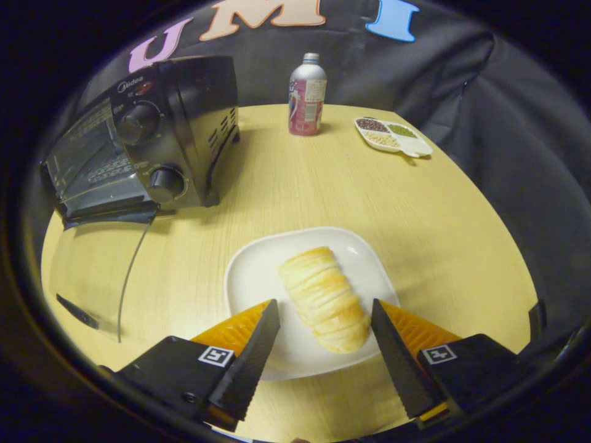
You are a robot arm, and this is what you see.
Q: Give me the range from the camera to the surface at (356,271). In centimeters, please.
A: 17.4
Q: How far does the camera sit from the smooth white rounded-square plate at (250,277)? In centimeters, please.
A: 17.7
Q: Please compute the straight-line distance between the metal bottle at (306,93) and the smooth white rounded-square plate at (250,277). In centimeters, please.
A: 33.1
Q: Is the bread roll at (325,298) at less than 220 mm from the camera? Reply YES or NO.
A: YES
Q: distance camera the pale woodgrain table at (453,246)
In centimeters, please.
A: 19.0
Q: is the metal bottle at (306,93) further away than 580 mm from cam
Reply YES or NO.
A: NO
